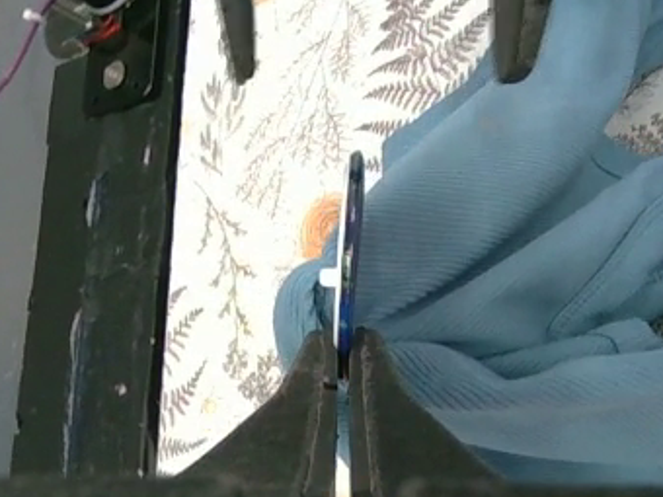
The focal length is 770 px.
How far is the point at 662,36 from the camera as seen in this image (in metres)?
0.312

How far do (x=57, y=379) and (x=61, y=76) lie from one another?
228 millimetres

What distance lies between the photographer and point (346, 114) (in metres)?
0.413

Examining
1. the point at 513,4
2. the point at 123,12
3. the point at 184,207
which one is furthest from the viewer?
the point at 123,12

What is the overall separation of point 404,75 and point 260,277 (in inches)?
5.23

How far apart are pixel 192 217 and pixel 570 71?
24.9 cm

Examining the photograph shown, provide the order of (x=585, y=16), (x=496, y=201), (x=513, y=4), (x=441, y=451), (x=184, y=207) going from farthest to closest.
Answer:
1. (x=184, y=207)
2. (x=585, y=16)
3. (x=496, y=201)
4. (x=513, y=4)
5. (x=441, y=451)

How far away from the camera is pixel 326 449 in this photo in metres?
0.089

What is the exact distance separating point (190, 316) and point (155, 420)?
0.063 meters

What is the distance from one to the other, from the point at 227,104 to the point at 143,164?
0.076 metres

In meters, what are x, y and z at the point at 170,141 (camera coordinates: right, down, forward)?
(-0.103, -0.068, 0.493)

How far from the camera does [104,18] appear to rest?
54.4 cm

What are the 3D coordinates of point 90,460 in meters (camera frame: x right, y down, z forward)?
(-0.144, 0.128, 0.462)

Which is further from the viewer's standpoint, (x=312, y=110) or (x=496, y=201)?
(x=312, y=110)

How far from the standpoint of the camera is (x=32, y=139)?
579mm

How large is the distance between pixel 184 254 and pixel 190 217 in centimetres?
2.3

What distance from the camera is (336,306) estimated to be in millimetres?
135

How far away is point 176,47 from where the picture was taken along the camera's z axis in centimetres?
51.0

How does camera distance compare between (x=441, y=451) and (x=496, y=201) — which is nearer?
(x=441, y=451)

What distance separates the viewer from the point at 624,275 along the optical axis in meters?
0.253

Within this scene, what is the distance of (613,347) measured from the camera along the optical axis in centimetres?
24.9

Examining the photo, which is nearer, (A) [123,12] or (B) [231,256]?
(B) [231,256]

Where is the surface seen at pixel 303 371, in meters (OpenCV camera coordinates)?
(-0.004, 0.019, 0.119)
